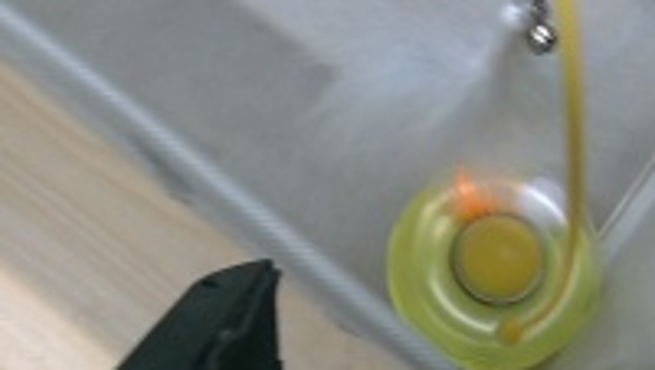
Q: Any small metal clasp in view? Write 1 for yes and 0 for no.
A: 1
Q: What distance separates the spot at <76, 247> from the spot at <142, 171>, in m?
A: Roughly 0.048 metres
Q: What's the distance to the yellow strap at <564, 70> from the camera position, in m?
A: Roughly 0.348 metres
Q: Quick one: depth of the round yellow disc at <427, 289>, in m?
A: Roughly 0.288 metres
